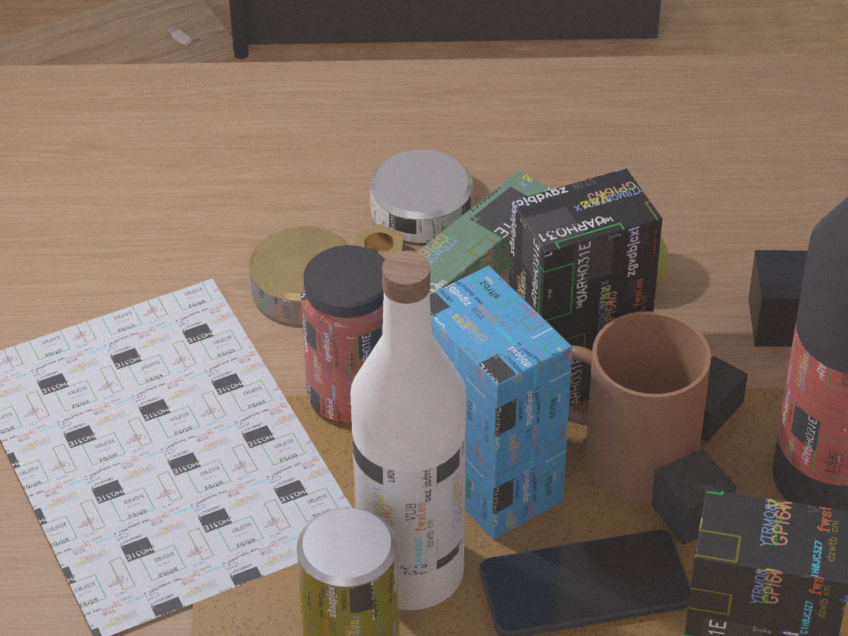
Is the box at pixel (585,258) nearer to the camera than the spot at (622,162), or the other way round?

The box at pixel (585,258).

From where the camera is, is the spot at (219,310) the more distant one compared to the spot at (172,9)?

No.

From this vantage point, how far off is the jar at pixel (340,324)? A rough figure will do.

Approx. 1.6m.

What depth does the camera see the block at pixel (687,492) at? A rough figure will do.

Approx. 1.6m.

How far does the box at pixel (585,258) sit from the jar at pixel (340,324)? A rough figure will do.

Approx. 0.2m.

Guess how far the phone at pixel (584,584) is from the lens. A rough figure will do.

Approx. 1.6m.

